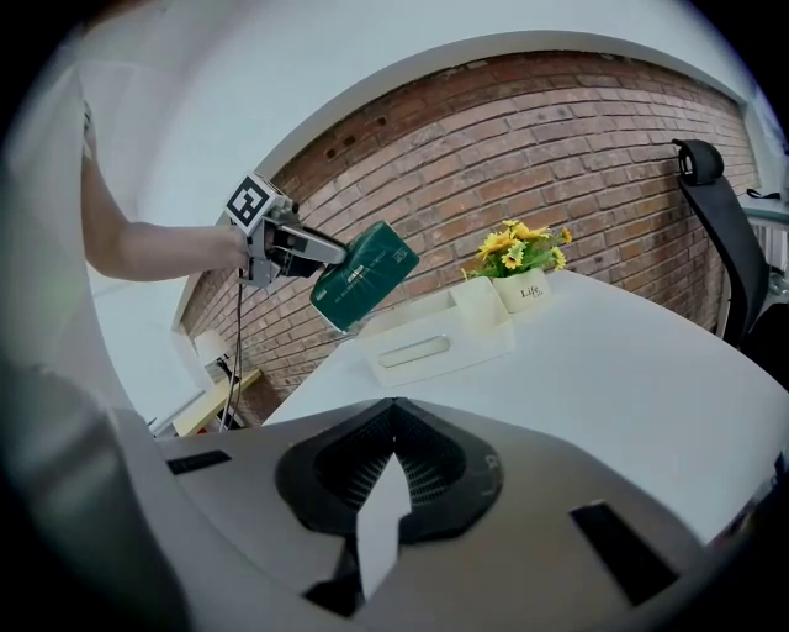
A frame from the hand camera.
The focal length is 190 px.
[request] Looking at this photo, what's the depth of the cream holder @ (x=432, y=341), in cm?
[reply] 27.7 cm
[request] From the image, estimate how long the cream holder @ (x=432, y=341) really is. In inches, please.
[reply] 9.5 in
